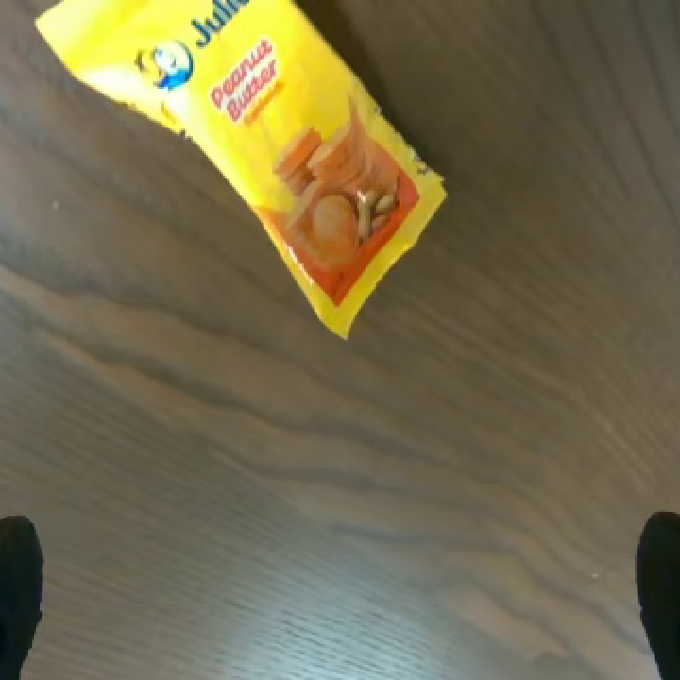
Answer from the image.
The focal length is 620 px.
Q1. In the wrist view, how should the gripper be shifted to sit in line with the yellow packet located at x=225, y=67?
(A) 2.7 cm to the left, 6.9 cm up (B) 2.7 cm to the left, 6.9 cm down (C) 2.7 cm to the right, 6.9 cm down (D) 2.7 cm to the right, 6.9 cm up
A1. A

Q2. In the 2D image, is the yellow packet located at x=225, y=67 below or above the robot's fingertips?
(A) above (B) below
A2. A

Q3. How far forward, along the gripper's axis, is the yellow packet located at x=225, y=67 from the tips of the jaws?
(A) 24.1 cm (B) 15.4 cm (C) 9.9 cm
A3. C

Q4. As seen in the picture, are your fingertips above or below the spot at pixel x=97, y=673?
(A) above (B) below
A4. A

